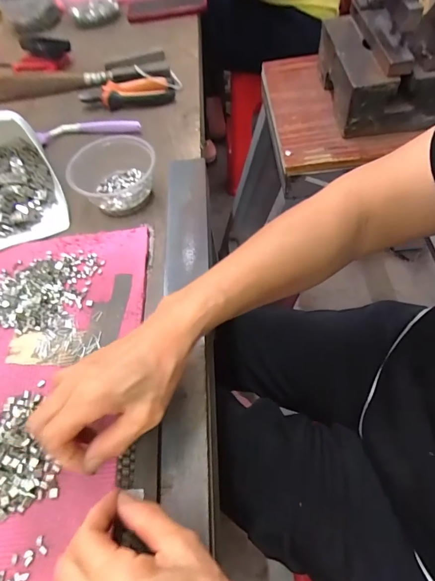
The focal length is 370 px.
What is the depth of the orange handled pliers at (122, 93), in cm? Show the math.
Opposite edges: (81, 98), (175, 89)
Actual span parallel to the image plane ≈ 15.3 cm
Span in the image = √((175 − 81)² + (98 − 89)²) = 94 px
Depth = focal length × actual span / span in the image = 370 × 15.3 / 94 = 60.2 cm
